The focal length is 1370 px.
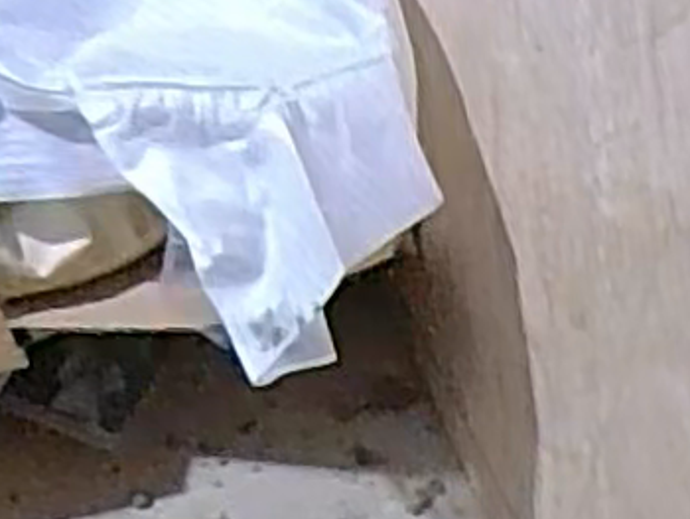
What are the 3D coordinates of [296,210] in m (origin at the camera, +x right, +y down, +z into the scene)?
(-0.028, -0.029, 0.825)

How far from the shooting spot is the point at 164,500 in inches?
39.30

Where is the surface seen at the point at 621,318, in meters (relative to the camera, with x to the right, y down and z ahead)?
(0.153, 0.033, 0.756)

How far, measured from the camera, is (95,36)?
0.94m

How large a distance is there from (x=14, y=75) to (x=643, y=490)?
47.9cm

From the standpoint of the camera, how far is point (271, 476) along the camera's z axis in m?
1.02

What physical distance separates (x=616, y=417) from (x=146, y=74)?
14.06 inches

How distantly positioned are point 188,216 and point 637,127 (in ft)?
0.94

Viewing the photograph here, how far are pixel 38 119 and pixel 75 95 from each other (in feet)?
0.23

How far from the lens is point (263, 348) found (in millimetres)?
816

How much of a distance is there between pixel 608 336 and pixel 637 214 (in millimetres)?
95

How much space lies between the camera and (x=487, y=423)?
3.174ft

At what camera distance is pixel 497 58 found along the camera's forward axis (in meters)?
0.85

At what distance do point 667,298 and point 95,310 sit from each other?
418mm

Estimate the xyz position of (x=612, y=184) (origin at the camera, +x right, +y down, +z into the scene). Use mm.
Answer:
(142, -39, 732)

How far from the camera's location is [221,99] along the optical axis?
85.0cm

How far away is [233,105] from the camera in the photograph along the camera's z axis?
2.783 feet

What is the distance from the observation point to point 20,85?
0.91m
